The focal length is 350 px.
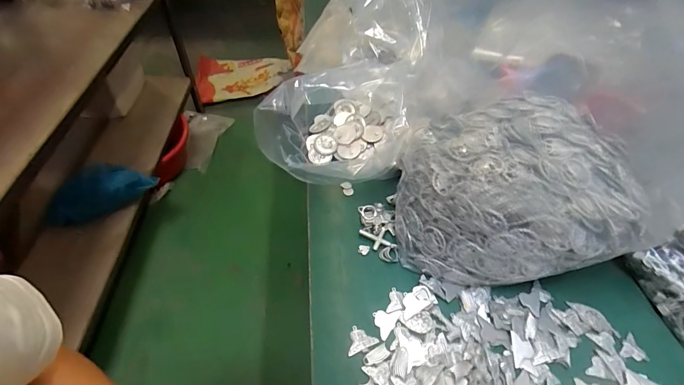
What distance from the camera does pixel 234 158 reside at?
1443 millimetres

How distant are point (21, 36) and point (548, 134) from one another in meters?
1.300

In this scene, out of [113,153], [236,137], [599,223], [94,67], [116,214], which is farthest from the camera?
[236,137]

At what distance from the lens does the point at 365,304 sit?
1.346 feet

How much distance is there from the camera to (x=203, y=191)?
137.6cm

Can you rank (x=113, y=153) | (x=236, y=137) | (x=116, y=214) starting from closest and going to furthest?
(x=116, y=214) < (x=113, y=153) < (x=236, y=137)

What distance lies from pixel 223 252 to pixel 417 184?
3.317ft

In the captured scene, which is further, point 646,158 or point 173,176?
point 173,176

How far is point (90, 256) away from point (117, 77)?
610 mm

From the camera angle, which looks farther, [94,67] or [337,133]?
[94,67]

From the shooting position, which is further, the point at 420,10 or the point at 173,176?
the point at 173,176

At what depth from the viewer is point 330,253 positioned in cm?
45.9

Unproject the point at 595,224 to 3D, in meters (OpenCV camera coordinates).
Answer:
(0.251, 0.032, 0.351)

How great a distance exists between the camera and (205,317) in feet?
3.685

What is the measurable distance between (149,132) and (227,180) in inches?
13.41

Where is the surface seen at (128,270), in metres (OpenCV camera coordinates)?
(-0.749, 0.273, 1.244)

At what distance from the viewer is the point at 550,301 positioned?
0.428 metres

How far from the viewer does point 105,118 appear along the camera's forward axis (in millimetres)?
1286

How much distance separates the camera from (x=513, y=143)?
39.4cm

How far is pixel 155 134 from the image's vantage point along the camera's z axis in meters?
1.358

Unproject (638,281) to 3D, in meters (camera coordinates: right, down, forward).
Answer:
(0.381, 0.114, 0.455)

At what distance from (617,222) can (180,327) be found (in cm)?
114.0

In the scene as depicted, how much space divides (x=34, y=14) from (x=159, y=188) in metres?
0.636
